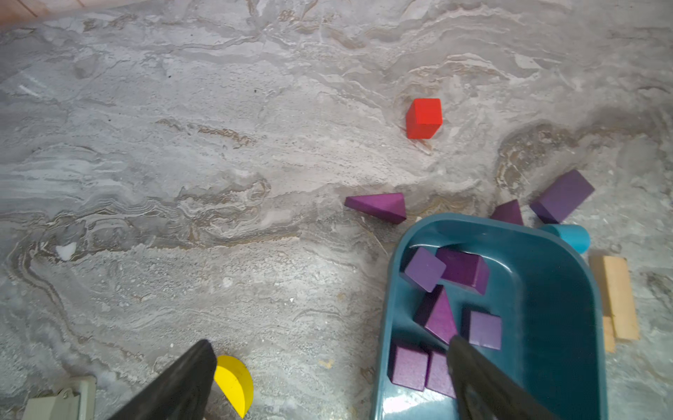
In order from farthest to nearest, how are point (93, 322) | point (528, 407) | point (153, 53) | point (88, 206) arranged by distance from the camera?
point (153, 53), point (88, 206), point (93, 322), point (528, 407)

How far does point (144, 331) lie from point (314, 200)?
21.1cm

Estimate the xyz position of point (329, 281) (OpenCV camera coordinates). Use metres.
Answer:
(-0.002, 0.066, 0.246)

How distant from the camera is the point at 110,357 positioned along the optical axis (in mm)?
231

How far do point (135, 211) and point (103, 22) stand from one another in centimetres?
25.5

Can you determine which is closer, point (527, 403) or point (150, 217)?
point (527, 403)

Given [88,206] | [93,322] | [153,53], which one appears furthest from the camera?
[153,53]

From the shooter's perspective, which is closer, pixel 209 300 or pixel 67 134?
pixel 209 300

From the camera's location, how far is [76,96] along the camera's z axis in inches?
11.38

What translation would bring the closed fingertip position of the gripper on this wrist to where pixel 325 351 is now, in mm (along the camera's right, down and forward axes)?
(-6, 76, 137)

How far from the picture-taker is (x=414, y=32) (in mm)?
309

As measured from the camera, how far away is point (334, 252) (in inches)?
9.92

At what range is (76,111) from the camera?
0.934 ft

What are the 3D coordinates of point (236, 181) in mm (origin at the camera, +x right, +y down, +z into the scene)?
(-107, -34, 267)

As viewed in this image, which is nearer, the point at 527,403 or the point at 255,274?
the point at 527,403

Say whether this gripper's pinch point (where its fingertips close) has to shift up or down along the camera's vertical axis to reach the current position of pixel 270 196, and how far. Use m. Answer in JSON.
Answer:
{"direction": "up", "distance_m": 0.069}

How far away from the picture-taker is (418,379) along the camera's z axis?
0.20 meters

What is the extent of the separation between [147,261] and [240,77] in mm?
226

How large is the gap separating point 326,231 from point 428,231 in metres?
0.10

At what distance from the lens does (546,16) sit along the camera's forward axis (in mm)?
316

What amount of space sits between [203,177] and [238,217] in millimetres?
61

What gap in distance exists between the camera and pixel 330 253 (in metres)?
0.25

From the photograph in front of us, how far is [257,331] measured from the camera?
0.24 metres

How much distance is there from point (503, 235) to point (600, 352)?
97 millimetres

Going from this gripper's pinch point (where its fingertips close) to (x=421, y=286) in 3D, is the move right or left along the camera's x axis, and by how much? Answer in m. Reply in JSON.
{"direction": "right", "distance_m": 0.083}

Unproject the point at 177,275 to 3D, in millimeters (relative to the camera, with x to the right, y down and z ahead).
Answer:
(-160, 60, 246)

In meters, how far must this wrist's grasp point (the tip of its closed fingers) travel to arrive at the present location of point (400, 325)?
0.16
